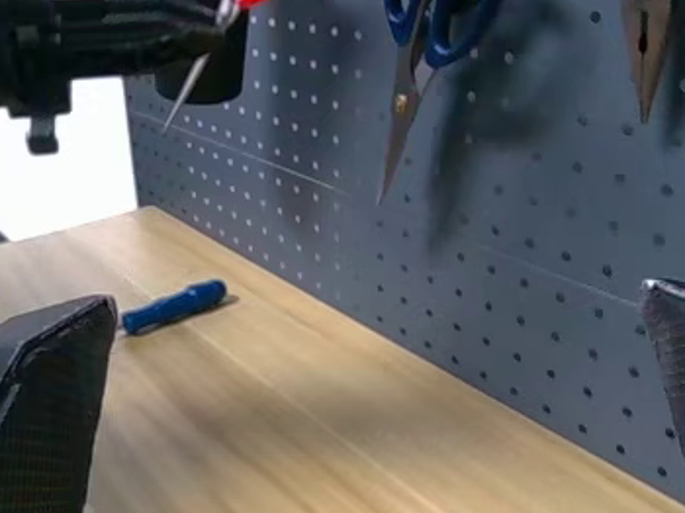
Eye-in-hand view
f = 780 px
**Question:** Estimate, in the real 3D scene, the distance from the spot at pixel x=96, y=402 to the spot at pixel x=455, y=71. (Unit: centimetres) No need to be exact. Digits only.
**Answer:** 36

**Question:** Distance of the spot at pixel x=53, y=81 relative to the spot at pixel x=545, y=237? (Unit: centimetres) No need to be exact. Digits only.
**Answer:** 26

**Question:** The spot at pixel x=53, y=81 and the spot at pixel x=545, y=237: which one is nearer to the camera?
**Answer:** spot at pixel x=53, y=81

**Question:** Please report the distance between the lens and the spot at pixel x=521, y=486. (Unit: centimetres) No need to be exact. Digits only.
**Answer:** 41

**Question:** Depth estimate for the spot at pixel x=96, y=402, please. (Unit: centimetres) No need to be exact. Digits only.
**Answer:** 10

**Question:** What's the distance from my viewpoint to the spot at pixel x=455, y=71? (Unit: centimetres) No need to be exact. Digits only.
**Answer:** 43

**Question:** Depth check: is the spot at pixel x=85, y=486 in front of the spot at pixel x=503, y=404 from the camera's point of view?
**Answer:** yes

